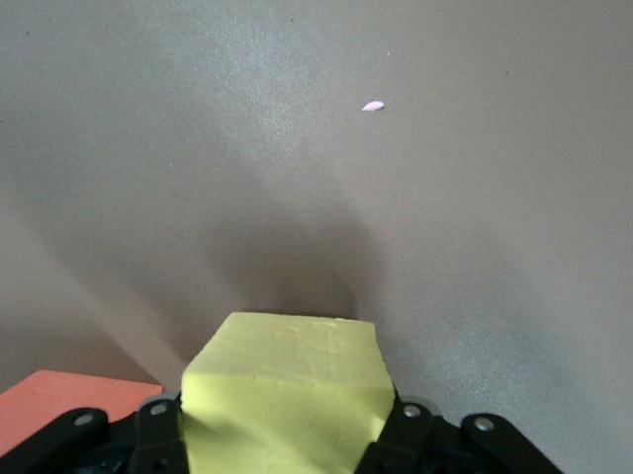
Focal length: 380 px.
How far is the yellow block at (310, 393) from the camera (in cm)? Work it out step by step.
True size ≈ 6.2 cm
Endpoints: (182, 393), (394, 393)
Size in the image = 394 - 182 = 212 px
Distance = focal length * true size / size in the image = 380 * 6.2 / 212 = 11.1 cm
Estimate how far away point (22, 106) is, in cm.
17.1
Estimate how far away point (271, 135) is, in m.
0.169
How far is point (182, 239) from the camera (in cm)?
17.7
